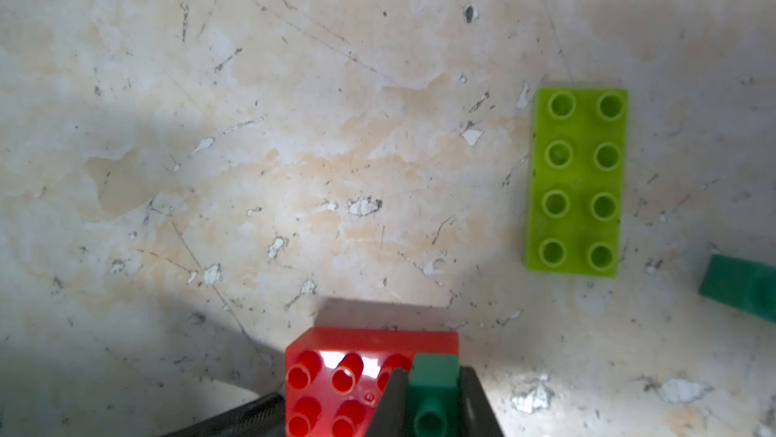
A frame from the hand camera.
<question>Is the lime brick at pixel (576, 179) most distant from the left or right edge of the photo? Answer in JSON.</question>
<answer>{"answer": "left"}</answer>
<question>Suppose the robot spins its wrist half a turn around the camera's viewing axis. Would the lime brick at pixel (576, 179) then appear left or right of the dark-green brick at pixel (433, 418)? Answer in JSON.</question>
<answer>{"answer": "left"}</answer>
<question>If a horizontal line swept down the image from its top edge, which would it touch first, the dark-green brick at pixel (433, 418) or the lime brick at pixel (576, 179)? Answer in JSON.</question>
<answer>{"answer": "the lime brick"}</answer>
